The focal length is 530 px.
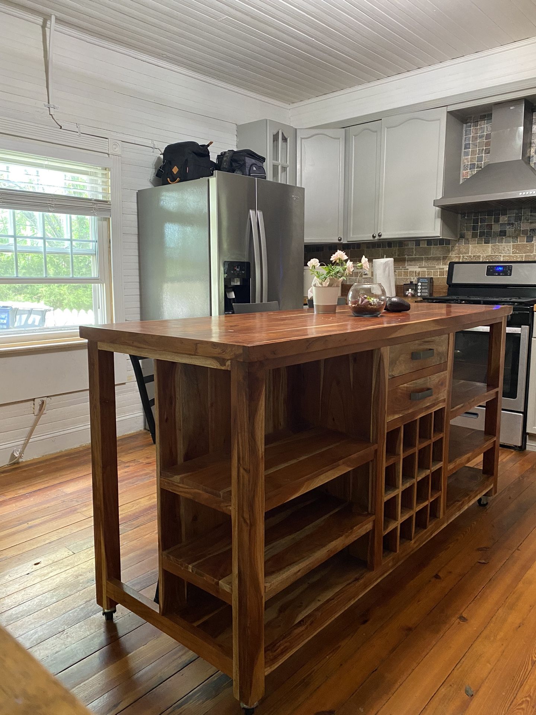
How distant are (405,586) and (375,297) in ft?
3.65

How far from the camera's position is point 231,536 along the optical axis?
1.65 m

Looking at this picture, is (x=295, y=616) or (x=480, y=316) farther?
(x=480, y=316)

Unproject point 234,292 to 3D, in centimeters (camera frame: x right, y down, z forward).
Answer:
(-23, -46, 373)

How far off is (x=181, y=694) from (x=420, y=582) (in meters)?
1.02

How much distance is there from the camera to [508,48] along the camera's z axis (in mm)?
3748

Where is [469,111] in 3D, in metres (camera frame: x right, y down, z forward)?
(1.54, -1.89, 4.06)

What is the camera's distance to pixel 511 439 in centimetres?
361

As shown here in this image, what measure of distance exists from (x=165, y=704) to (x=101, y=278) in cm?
297

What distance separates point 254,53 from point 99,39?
3.52 feet

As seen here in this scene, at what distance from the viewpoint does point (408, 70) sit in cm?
423

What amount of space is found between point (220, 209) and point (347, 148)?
69.4 inches

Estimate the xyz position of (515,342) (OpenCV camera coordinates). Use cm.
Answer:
(165, -10, 352)

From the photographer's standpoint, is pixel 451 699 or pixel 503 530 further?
pixel 503 530

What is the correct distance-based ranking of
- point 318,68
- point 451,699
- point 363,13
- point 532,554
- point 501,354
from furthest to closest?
point 318,68 → point 363,13 → point 501,354 → point 532,554 → point 451,699

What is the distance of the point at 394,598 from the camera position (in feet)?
6.37

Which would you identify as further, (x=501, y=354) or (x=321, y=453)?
(x=501, y=354)

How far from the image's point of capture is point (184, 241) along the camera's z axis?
12.0ft

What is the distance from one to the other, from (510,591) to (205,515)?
121 centimetres

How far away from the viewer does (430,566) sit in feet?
7.08

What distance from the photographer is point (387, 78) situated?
14.4 ft

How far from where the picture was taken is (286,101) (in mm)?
4977

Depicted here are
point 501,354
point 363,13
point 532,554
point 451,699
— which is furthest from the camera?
point 363,13
